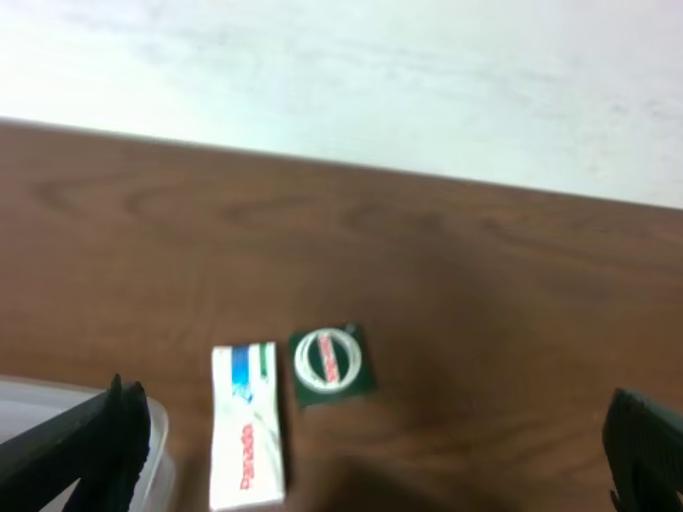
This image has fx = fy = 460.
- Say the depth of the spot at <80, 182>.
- 0.539 metres
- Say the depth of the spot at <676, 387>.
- 0.420 metres
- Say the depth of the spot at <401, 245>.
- 0.510 metres
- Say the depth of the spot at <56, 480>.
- 0.073 metres
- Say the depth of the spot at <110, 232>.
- 0.500 metres
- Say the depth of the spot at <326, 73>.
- 0.485 metres
